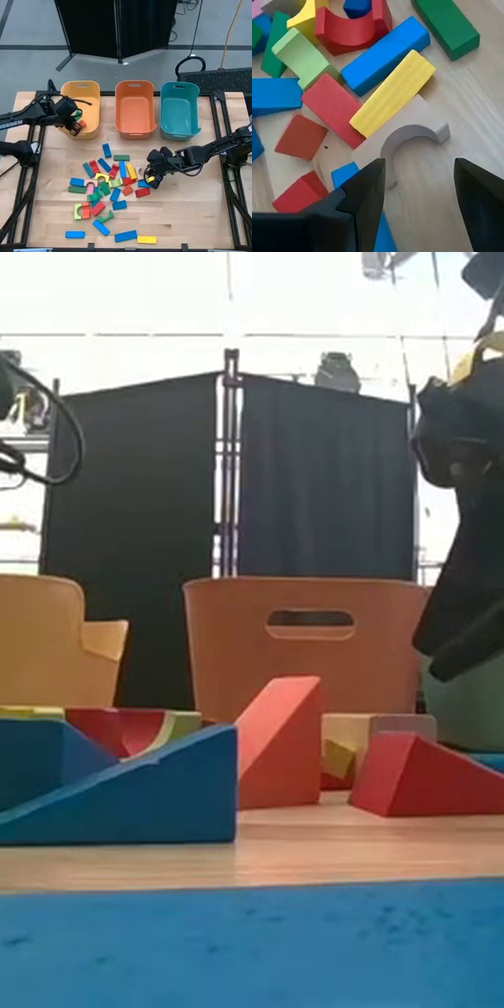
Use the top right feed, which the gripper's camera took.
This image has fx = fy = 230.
Query: How far does the hand need to go straight ahead to be even with the yellow bar @ 393,94?
A. 31 millimetres B. 65 millimetres
Result: B
Query: In the wrist camera image, what side-to-side and up-down translation aligns the tool tip with the yellow bar @ 393,94 (mm)?
Result: Left by 14 millimetres, up by 20 millimetres.
